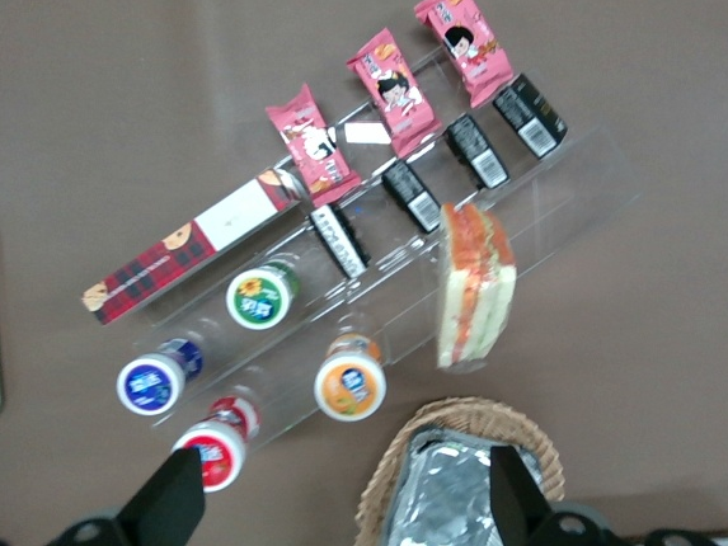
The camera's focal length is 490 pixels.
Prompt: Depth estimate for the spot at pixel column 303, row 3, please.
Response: Depth: 57.8 centimetres.

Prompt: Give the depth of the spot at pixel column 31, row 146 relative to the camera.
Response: The camera is 59.8 centimetres from the spot at pixel column 31, row 146.

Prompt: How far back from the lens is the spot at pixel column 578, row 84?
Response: Close to 58.1 centimetres.

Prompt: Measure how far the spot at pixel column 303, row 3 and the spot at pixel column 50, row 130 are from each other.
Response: ~33.6 centimetres

